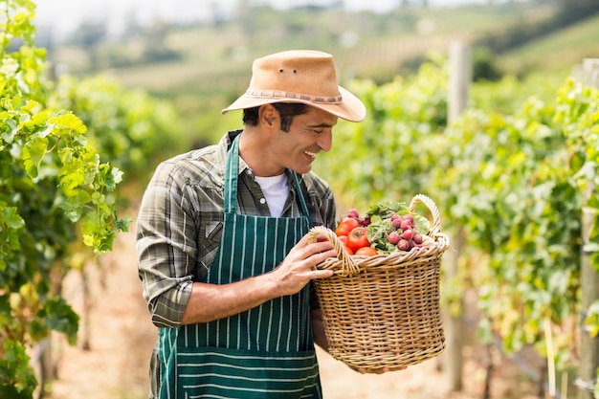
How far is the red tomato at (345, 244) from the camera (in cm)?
227.3
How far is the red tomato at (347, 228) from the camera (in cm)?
232.8
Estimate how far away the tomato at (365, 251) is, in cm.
218.6
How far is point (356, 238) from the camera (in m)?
2.256
